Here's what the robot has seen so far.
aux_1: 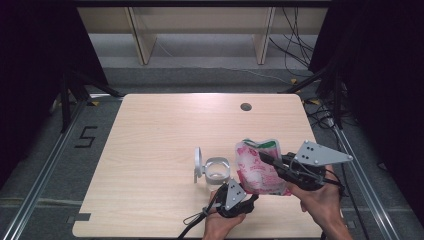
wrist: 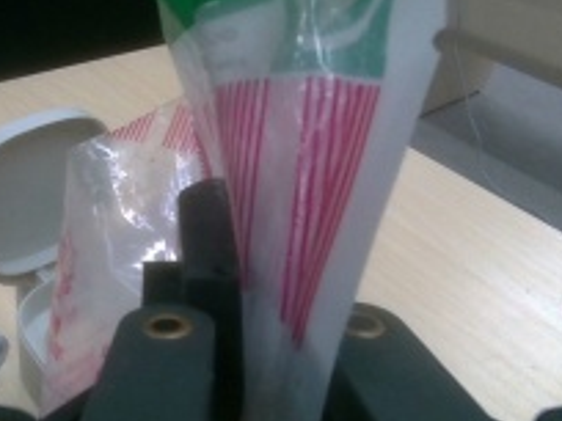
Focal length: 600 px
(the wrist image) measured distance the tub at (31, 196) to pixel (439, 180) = 439 mm
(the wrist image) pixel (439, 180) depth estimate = 609 mm
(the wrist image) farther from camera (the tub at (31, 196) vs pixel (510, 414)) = pixel (510, 414)
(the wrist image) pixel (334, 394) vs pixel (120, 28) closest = pixel (334, 394)
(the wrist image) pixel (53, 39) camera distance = 739 mm
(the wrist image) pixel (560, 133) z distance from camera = 2166 mm
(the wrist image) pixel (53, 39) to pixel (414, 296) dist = 554 mm
